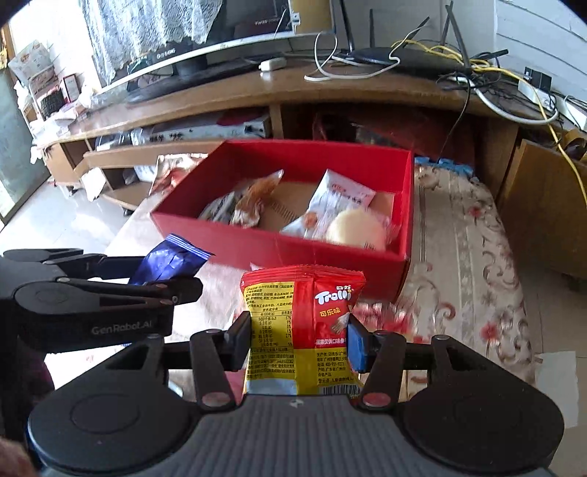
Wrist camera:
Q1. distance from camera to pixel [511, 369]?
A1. about 18.0 centimetres

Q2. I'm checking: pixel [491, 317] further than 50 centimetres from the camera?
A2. no

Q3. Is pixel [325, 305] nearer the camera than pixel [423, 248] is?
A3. yes

